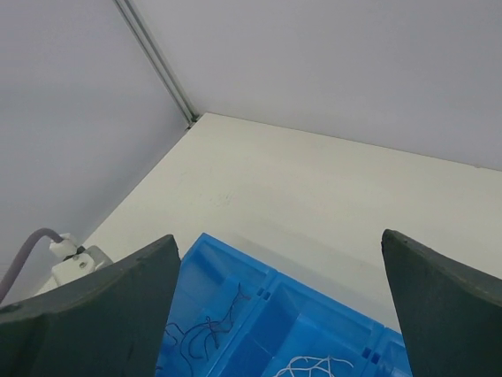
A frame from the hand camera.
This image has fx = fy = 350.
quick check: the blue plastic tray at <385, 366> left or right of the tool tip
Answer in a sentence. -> Relative to my fingers, the blue plastic tray at <385, 366> is on my right.
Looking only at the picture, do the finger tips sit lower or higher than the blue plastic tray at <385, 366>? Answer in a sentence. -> The finger tips are higher in the picture.
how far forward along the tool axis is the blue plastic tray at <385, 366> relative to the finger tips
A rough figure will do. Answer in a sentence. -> To be level with the blue plastic tray at <385, 366>, the gripper must still advance 0.02 meters.
